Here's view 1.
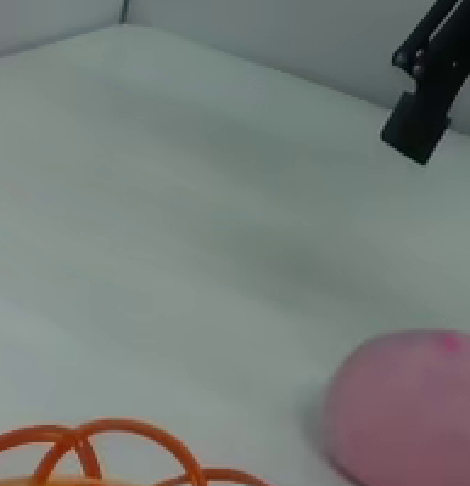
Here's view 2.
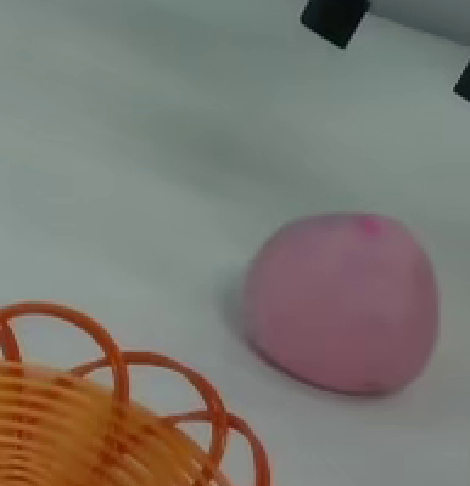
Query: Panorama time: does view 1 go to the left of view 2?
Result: yes
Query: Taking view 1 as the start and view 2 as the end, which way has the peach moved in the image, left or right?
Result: left
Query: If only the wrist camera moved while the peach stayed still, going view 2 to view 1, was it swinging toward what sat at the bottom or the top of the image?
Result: the top
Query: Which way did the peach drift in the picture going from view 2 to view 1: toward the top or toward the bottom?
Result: toward the bottom
